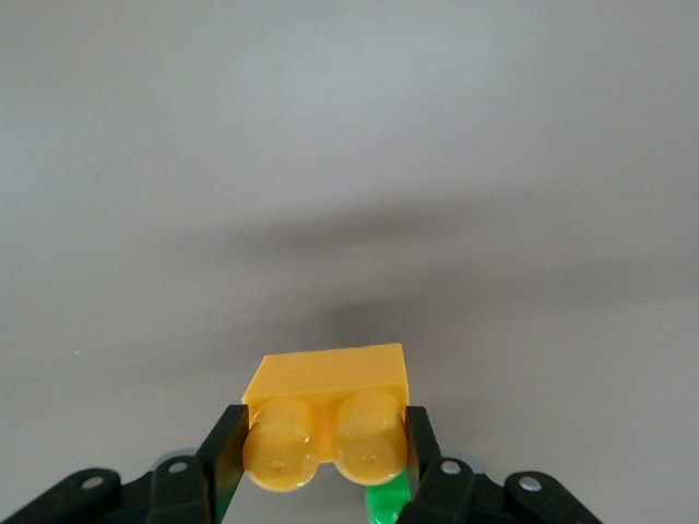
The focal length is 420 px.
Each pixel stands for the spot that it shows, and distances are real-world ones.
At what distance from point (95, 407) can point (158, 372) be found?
0.067 metres

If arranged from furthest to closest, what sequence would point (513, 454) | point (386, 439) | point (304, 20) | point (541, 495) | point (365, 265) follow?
point (513, 454), point (365, 265), point (304, 20), point (386, 439), point (541, 495)

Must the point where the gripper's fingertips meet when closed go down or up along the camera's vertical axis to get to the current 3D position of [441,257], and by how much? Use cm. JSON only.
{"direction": "up", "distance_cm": 6.9}

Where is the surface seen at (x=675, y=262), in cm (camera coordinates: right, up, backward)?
(24.0, 0.3, -31.1)

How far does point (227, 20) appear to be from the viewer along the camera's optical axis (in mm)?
270

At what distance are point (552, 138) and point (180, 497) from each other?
0.296 metres

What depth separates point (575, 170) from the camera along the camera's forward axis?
29.4 cm

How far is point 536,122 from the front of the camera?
0.936ft

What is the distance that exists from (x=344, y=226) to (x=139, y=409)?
0.231 m

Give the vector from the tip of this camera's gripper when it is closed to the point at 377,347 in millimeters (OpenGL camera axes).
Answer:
(21, 27, -20)

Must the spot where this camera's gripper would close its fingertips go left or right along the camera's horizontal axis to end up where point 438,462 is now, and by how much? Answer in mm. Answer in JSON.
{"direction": "right", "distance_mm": 34}

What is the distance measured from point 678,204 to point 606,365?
0.132 m

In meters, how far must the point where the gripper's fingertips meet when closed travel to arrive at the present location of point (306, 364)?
0.026

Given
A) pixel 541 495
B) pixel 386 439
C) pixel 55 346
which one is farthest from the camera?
pixel 55 346

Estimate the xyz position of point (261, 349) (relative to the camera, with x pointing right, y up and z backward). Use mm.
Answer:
(-72, -66, -334)

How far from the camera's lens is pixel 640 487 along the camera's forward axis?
0.368 m

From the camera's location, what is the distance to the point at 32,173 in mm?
297

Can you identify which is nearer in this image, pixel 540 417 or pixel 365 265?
pixel 365 265

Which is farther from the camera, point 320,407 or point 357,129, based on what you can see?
point 357,129

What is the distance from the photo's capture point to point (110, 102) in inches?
11.18

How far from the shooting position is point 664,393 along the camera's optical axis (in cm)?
34.2

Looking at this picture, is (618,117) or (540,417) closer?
(618,117)

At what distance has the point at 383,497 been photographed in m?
0.328

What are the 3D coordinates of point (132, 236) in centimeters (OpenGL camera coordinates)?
(-16.2, 2.2, -30.9)

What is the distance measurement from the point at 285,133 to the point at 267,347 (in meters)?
0.162

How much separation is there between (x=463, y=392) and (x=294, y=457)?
0.779 feet

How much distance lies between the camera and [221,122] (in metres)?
0.287
